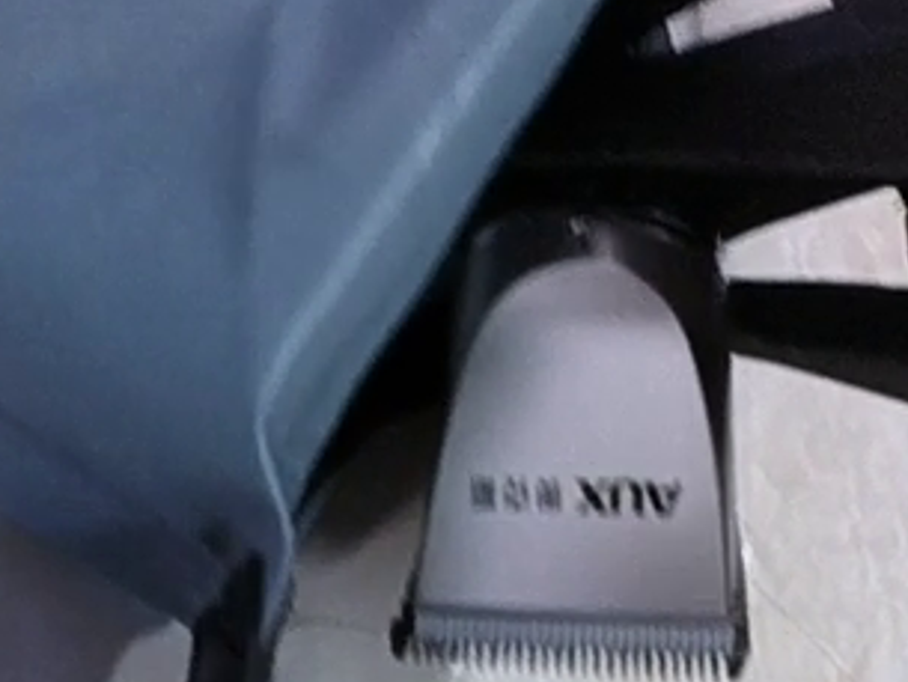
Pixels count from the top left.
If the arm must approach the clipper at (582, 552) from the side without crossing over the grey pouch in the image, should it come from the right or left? Right.
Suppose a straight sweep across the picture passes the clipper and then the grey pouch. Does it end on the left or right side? Left.
